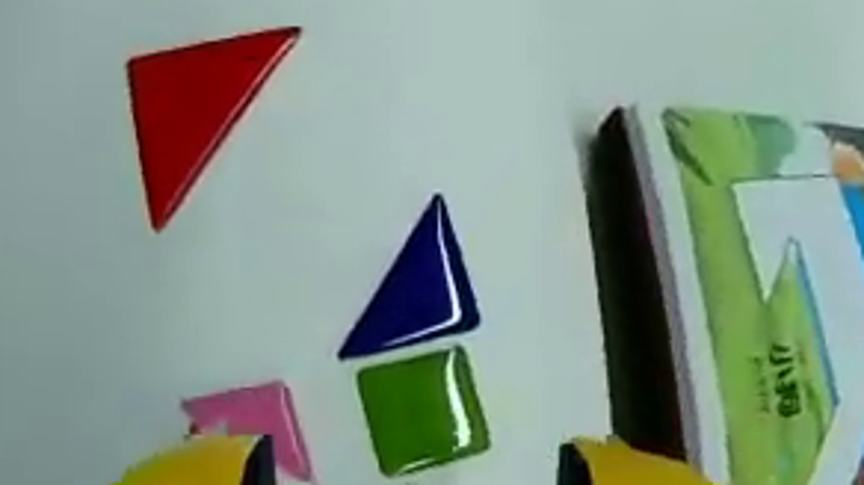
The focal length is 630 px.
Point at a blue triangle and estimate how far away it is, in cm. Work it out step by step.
Location: (415, 288)
Opposite edges: (384, 272), (475, 328)
Apparent size = √((475 - 384)² + (328 - 272)²) = 107 px
Actual size ≈ 3.1 cm
Distance from the camera = focal length × actual size / apparent size = 630 × 3.1 / 107 = 18.3 cm
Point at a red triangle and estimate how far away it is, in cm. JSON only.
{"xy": [196, 107], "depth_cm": 18.9}
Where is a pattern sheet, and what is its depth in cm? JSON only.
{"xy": [806, 329], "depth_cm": 17.4}
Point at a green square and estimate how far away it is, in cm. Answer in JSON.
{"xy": [421, 409], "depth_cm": 16.4}
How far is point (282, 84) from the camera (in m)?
0.199
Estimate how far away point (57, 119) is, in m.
0.177
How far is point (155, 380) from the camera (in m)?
0.151
